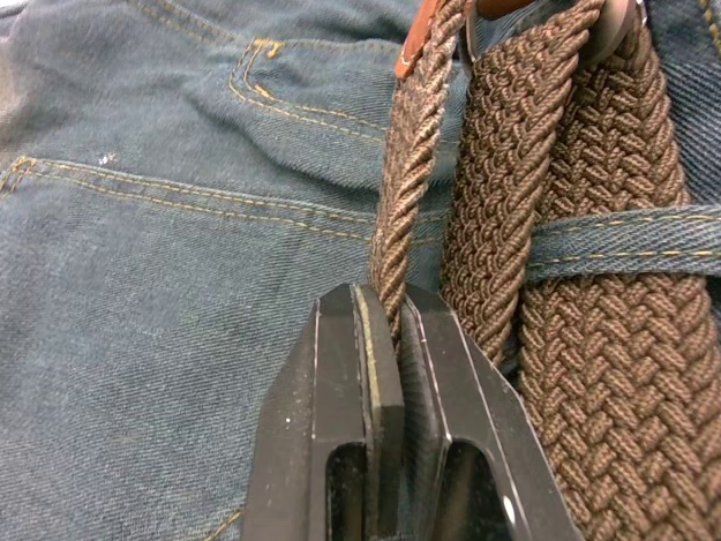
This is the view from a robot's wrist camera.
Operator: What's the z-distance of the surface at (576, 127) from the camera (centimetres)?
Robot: 9.7
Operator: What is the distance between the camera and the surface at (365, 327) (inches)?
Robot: 2.9
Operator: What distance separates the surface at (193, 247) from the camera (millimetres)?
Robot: 145
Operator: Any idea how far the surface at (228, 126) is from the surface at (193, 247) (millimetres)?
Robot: 51
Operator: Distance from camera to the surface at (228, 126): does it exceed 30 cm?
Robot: no
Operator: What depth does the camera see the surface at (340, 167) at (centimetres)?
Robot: 14.3
